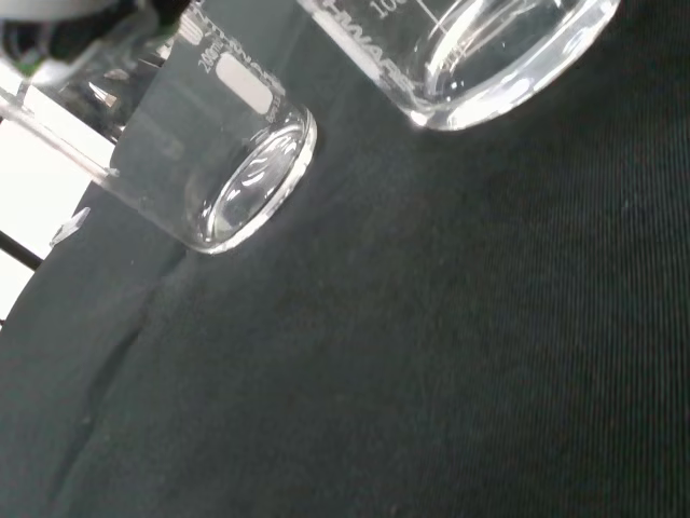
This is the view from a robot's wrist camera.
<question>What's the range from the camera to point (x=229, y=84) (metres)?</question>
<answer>0.201 m.</answer>
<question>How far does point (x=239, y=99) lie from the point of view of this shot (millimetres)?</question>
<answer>205 mm.</answer>
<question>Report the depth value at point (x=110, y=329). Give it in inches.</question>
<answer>10.3 in.</answer>
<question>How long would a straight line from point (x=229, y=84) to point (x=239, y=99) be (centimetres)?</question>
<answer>0.6 cm.</answer>
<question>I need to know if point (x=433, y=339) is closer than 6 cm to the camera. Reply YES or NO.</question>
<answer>NO.</answer>
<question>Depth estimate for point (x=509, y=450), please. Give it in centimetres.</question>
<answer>9.6 cm.</answer>
